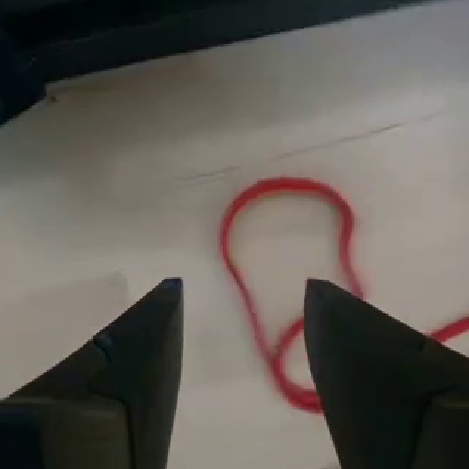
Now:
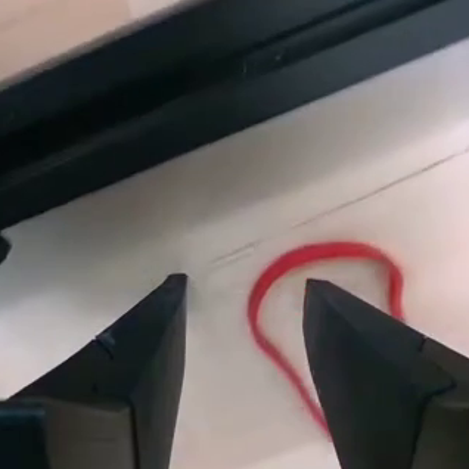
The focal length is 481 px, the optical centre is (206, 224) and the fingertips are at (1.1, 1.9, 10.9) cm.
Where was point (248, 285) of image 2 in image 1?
[223, 207]
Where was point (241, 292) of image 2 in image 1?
[216, 212]
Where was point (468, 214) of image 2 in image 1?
[412, 177]
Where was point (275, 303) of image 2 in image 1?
[242, 226]
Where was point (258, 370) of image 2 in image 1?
[220, 290]
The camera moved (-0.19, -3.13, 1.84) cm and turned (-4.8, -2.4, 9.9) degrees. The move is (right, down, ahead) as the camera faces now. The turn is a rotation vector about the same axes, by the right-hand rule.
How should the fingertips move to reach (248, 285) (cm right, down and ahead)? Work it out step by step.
Same point in image 1: (223, 207)
Lens distortion: small
Corrected for the turn = (223, 207) rotated by (4.8, 2.4, -9.9) degrees = (237, 162)
Parallax in y = 162 - 285 = -123 px
Pixels from centre = 162 - 224 = -62 px
Depth = (focal length · move down - pixels from centre · move ahead) / parallax = (481 · (-3.13) - (-62) · 1.84) / (-123) = (-1505.53 - (-114.08)) / (-123) = -1391.45 / (-123) = 11.3 cm
Right of the camera = (x - centre x) · depth / focal length = (248 - 206) · 11.3 / 481 = 1.0 cm
Down from the camera = (y - centre y) · depth / focal length = (285 - 224) · 11.3 / 481 = 1.4 cm
Offset = (right, down, depth) - fingertips = (1.0, 1.4, 11.3) - (1.1, 1.9, 10.9) = (-0.1, -0.5, 0.4) cm
If I closed now, would that point be between the fingertips? maybe
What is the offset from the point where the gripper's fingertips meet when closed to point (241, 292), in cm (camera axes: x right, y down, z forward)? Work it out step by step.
Same point in image 1: (216, 212)
Lens distortion: small
Corrected for the turn = (216, 212) rotated by (4.8, 2.4, -9.9) degrees = (230, 168)
Parallax in y = 168 - 292 = -124 px
Pixels from centre = 168 - 224 = -56 px
Depth = (focal length · move down - pixels from centre · move ahead) / parallax = (481 · (-3.13) - (-56) · 1.84) / (-124) = (-1505.53 - (-103.04)) / (-124) = -1402.49 / (-124) = 11.3 cm
Right of the camera = (x - centre x) · depth / focal length = (241 - 206) · 11.3 / 481 = 0.8 cm
Down from the camera = (y - centre y) · depth / focal length = (292 - 224) · 11.3 / 481 = 1.6 cm
Offset = (right, down, depth) - fingertips = (0.8, 1.6, 11.3) - (1.1, 1.9, 10.9) = (-0.3, -0.3, 0.4) cm
If I closed now, would that point be between the fingertips? maybe
